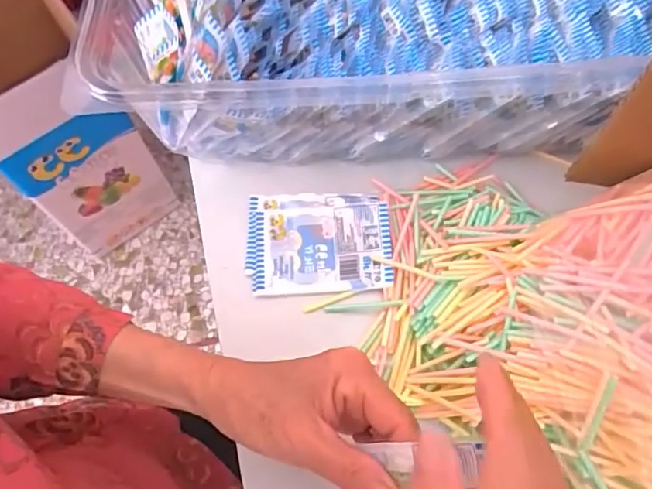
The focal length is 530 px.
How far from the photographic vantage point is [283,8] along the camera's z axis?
45.3 centimetres

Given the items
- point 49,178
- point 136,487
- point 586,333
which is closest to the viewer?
point 586,333

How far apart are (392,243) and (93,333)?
0.714 ft

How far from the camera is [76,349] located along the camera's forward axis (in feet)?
1.013

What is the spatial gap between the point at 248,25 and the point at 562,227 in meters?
0.278

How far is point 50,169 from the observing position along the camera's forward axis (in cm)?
87.1

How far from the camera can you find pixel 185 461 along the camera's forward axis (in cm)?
44.8

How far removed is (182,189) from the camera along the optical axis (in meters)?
1.199

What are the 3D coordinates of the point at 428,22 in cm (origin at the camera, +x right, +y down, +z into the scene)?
(8.2, -17.7, 42.3)

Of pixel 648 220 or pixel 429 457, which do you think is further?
pixel 648 220

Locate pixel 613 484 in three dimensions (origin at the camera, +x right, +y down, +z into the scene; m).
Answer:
(0.158, 0.132, 0.292)

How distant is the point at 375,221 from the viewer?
0.413 m

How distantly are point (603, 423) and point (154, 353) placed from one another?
0.856 ft

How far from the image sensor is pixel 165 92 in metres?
0.333

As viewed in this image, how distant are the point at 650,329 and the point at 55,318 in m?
0.342

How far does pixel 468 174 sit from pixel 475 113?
0.057m

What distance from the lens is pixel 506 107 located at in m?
0.392

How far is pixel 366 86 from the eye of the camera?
1.072 feet

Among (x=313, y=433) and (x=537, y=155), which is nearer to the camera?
(x=313, y=433)

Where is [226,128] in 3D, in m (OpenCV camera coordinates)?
(-0.076, -0.089, 0.404)

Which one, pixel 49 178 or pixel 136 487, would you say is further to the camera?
pixel 49 178

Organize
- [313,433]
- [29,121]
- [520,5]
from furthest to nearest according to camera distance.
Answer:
[29,121]
[520,5]
[313,433]

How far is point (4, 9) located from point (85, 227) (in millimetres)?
394
